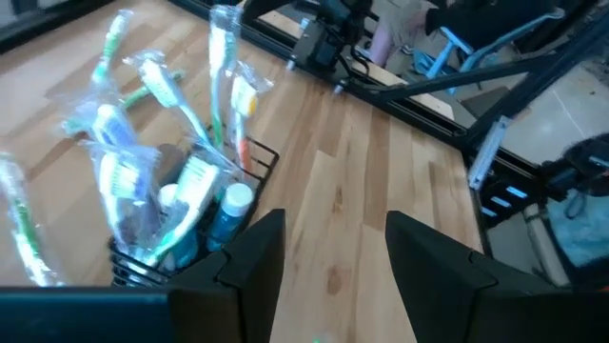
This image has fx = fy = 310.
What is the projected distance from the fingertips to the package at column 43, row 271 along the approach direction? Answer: Approx. 113 mm
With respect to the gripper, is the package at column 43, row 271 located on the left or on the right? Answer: Left
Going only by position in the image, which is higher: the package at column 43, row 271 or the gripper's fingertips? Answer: The gripper's fingertips
